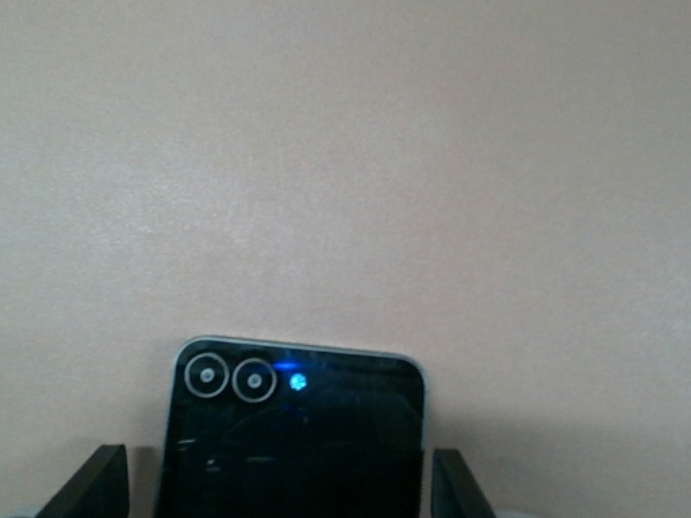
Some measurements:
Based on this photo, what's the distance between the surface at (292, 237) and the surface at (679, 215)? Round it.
13 cm
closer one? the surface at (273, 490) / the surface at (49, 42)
the surface at (273, 490)
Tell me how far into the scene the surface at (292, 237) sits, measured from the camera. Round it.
17 cm
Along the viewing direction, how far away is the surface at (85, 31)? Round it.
17 cm
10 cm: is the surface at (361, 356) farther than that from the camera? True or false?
true
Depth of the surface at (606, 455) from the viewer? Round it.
16 cm
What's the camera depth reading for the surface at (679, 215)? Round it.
18 cm
